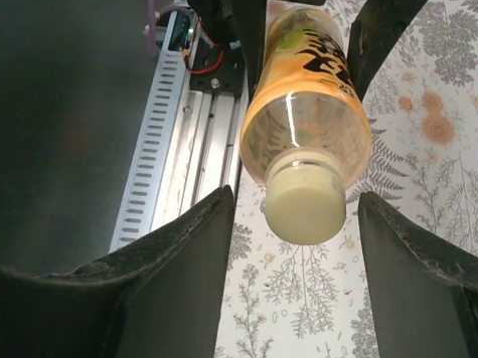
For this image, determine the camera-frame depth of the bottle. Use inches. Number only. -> 6.4
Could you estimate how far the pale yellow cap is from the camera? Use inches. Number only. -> 5.5
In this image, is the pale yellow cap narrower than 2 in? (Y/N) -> Y
